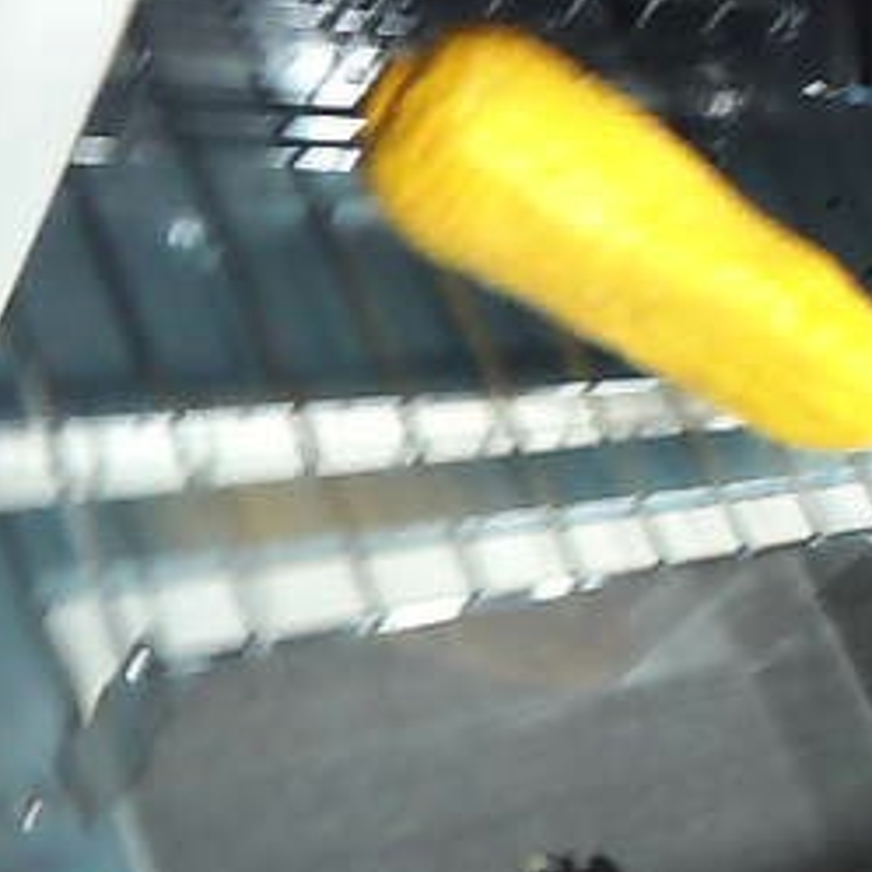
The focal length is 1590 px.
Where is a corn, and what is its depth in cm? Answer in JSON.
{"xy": [635, 243], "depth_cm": 29.8}
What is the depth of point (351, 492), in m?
0.333
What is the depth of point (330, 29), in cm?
40.5
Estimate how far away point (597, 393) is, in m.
0.350
